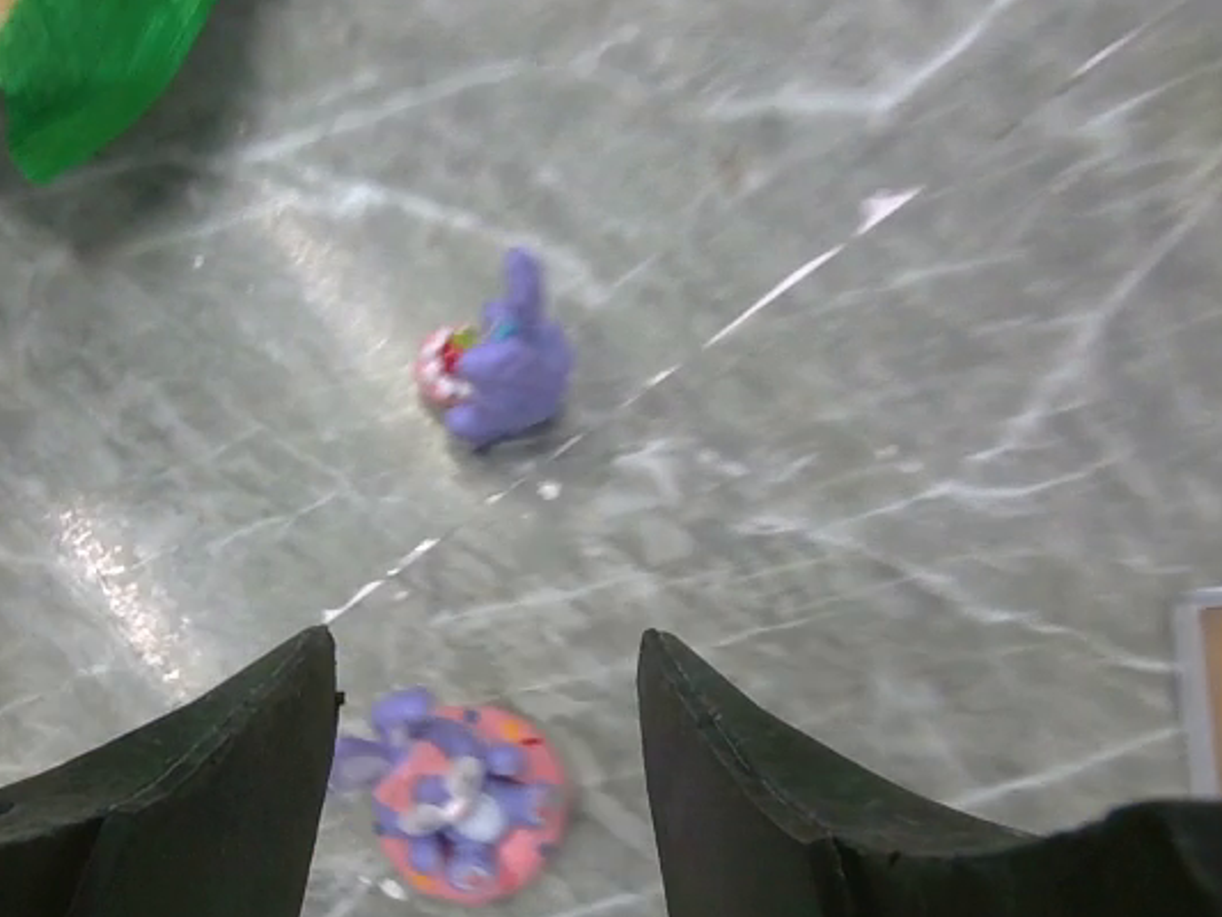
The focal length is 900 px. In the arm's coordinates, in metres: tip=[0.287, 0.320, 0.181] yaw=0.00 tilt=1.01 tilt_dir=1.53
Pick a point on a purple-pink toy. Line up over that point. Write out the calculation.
Purple-pink toy: pixel (466, 785)
Where the gripper would land: (476, 658)
Error right in the image ≈ -0.003 m
Error up in the image ≈ -0.037 m
Image right, in the arm's axes = (cos(yaw), sin(yaw)) = (cos(0.00), sin(0.00)) = (1.000, 0.000)
Image up, in the arm's axes = (-sin(yaw), cos(yaw)) = (0.000, 1.000)
Move = error right × image right + error up × image up = -0.003 × (1.000, 0.000) + (-0.037) × (0.000, 1.000) = (-0.003, -0.037) m
Target = tip + move = (0.287, 0.320) + (-0.003, -0.037) = (0.284, 0.283) m
Length of the move = √((-0.003)² + (-0.037)²) = 0.037 m
Lined up to begin with (within 0.02 m)? 0.037 ≥ 0.02, so no
